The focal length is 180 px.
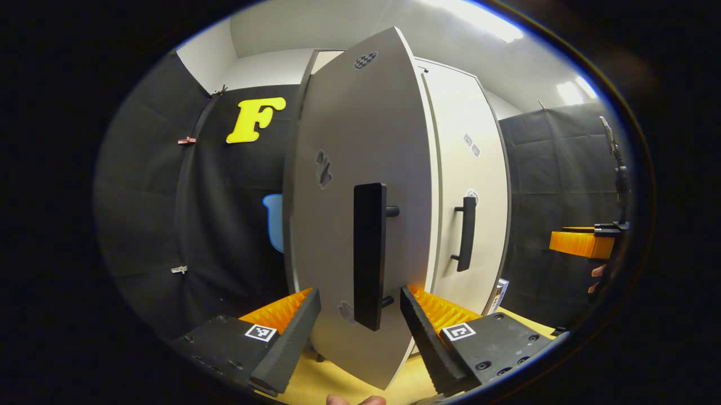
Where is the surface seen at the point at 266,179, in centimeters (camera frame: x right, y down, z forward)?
(-42.2, -13.5, 73.6)

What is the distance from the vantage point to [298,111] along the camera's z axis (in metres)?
0.32

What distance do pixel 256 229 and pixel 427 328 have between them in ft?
2.72

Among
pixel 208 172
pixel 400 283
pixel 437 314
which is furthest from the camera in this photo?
pixel 208 172

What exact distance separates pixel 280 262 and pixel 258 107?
90.9 cm

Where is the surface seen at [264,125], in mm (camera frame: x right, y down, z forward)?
(-469, -454, 718)

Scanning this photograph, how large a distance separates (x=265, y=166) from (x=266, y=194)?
148mm

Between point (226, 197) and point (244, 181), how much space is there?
0.13 meters

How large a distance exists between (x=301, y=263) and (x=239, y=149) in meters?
0.74

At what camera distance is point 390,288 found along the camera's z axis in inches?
6.17

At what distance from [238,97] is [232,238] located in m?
0.87

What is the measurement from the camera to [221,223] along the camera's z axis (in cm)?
65.4

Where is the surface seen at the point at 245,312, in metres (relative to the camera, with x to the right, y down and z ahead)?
(-0.626, 0.666, 0.670)

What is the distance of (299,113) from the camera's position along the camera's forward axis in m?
0.32

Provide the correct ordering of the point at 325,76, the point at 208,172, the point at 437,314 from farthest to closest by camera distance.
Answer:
1. the point at 208,172
2. the point at 325,76
3. the point at 437,314

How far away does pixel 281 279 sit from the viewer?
0.76m

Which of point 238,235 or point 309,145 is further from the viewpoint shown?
point 238,235

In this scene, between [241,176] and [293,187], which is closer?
[293,187]

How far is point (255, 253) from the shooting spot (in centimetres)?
71.9

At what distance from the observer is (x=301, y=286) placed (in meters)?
0.30

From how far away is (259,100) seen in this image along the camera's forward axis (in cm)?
70.1

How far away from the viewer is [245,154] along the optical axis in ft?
2.27

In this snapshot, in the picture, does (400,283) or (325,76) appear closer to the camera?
(400,283)
